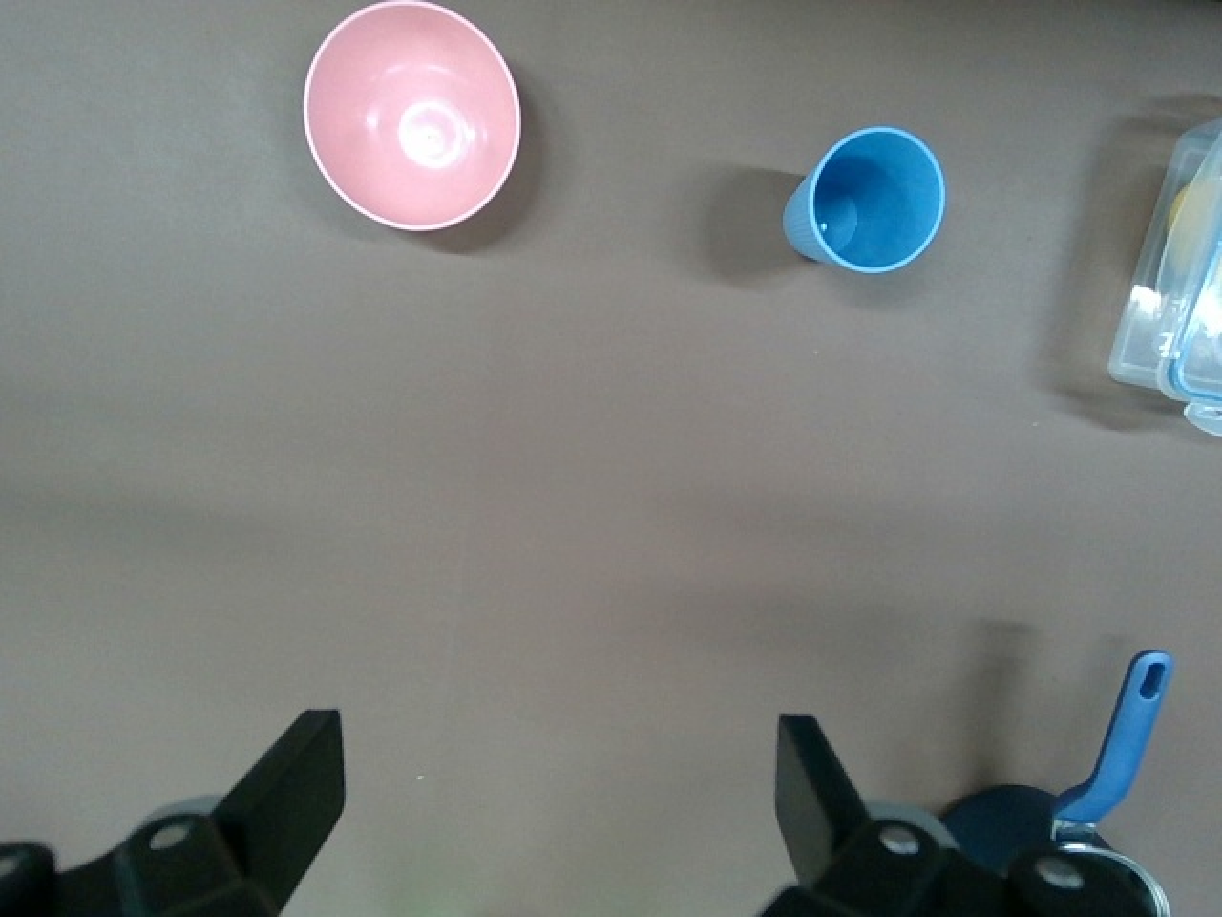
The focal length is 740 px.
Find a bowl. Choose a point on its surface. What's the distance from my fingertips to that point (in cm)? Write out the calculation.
Where the fingertips would meet: at (567, 730), depth ≈ 16.4 cm
Bowl: at (413, 109), depth ≈ 50.0 cm
Ahead = object depth − fingertip depth = 50.0 − 16.4 = 33.6 cm
Right of the fingertips ≈ -12.7 cm
Down from the fingertips ≈ -29.9 cm
Distance = √(ahead² + right² + down²) = √(33.6² + (-12.7)² + (-29.9)²) = 46.7 cm
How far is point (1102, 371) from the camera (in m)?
0.580
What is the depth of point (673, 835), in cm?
64.8
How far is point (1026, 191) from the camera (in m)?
0.547
